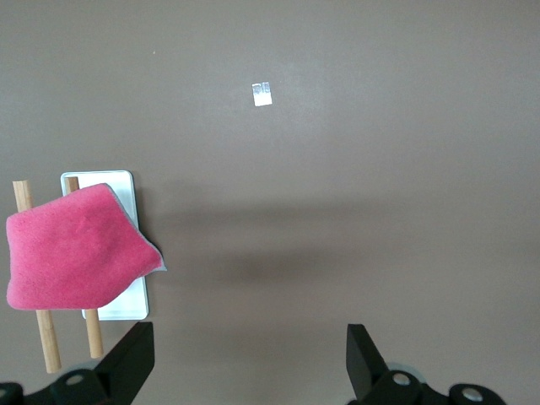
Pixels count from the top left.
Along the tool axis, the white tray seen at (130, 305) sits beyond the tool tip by 357 millimeters.
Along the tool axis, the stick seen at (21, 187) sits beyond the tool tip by 207 millimeters.
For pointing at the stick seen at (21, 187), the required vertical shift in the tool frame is up.
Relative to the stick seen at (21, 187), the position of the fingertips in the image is lower.
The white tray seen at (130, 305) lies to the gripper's left.
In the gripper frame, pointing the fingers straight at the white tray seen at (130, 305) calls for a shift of 223 millimeters to the left and 133 millimeters down.
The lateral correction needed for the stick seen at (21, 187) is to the left.
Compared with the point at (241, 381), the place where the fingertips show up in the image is higher.
